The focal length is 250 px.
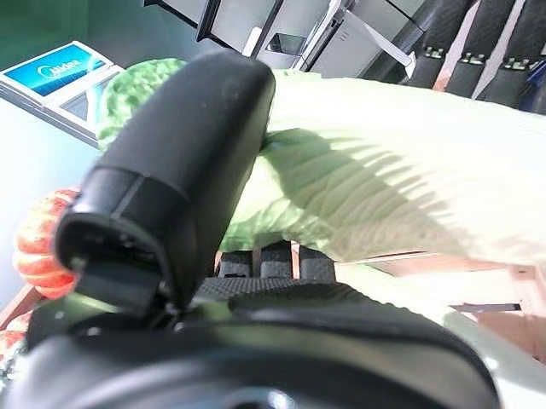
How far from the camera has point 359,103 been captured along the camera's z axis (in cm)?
11.9

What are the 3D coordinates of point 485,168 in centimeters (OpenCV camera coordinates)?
(9.3, -1.5, 10.1)

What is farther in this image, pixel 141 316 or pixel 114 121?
pixel 114 121

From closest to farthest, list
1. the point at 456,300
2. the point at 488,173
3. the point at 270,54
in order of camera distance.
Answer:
the point at 488,173 → the point at 456,300 → the point at 270,54

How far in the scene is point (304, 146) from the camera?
0.112m

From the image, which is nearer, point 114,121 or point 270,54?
point 114,121

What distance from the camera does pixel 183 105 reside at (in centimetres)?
6.6

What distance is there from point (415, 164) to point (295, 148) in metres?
0.049

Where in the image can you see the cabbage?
[375,187]

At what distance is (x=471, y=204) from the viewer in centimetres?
10.1

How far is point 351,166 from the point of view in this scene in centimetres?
11.0

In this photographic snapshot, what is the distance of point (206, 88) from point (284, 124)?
0.178ft

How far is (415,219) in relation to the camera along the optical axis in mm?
106

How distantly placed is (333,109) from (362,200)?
0.044 metres

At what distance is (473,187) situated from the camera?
0.332 ft

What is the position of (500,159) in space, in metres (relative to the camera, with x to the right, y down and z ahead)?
(0.099, -0.018, 0.100)

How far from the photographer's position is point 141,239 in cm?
5.1

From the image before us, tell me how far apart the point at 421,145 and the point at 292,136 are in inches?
2.09
